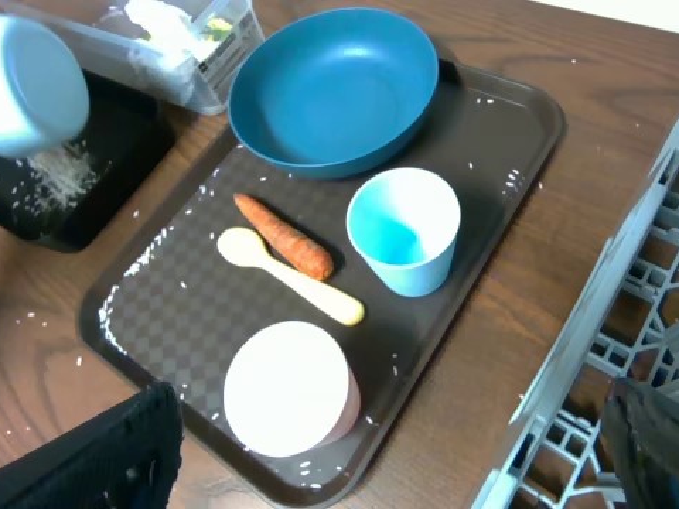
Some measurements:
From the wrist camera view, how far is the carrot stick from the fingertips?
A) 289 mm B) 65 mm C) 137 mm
A
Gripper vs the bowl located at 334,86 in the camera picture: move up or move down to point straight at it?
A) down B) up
B
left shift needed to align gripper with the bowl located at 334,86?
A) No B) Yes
B
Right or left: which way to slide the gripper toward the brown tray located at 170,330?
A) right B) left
B
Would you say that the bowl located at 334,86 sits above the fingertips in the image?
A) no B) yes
B
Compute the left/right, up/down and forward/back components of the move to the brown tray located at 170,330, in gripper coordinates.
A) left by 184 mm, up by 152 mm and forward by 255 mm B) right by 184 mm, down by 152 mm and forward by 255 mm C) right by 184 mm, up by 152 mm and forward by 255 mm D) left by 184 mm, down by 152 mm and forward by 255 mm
D
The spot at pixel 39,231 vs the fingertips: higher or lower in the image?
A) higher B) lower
A
